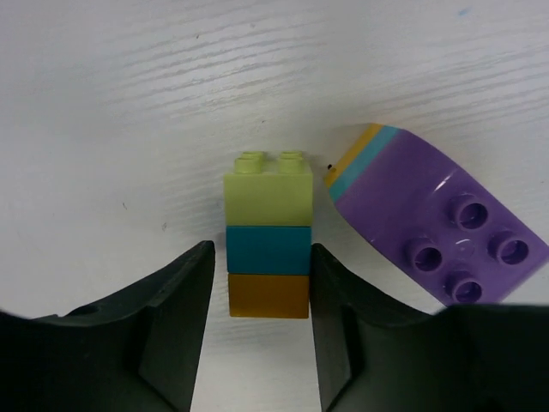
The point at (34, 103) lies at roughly 5.6 inches from the camera.
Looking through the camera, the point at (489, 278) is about 3.7 inches away.
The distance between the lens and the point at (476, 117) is 5.3 inches.
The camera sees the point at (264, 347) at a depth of 6.8 inches.
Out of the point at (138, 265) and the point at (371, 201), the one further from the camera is the point at (138, 265).
